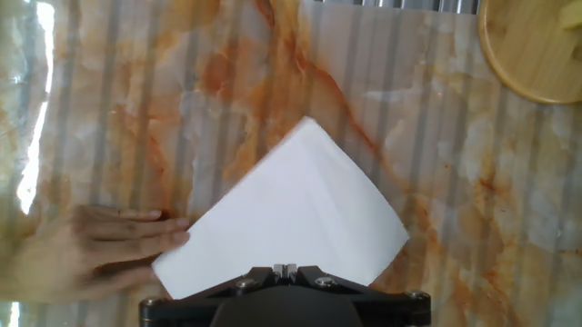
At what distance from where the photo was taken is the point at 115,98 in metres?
0.411

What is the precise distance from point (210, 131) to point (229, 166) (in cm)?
4.1

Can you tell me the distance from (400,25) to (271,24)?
13.0 centimetres

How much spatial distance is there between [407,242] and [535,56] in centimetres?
22.5

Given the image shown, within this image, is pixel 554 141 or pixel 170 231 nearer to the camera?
pixel 170 231

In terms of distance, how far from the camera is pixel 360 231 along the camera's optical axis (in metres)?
0.403

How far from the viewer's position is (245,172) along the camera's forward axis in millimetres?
417

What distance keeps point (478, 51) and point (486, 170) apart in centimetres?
12.1

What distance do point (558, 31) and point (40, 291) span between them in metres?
0.537

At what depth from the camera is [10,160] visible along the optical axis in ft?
1.345

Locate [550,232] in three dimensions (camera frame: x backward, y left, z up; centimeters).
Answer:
(-42.6, -26.5, -7.6)

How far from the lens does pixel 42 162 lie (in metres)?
0.411

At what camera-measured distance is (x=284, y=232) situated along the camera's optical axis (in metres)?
0.406

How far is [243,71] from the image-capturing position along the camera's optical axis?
41.3 cm

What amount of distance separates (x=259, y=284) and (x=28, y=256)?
0.991 ft

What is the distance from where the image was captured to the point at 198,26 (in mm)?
411

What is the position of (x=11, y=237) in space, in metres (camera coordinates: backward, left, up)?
(-0.412, 0.283, -0.078)

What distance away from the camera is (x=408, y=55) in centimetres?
41.7

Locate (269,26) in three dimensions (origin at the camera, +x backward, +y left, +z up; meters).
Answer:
(-0.413, 0.024, 0.133)
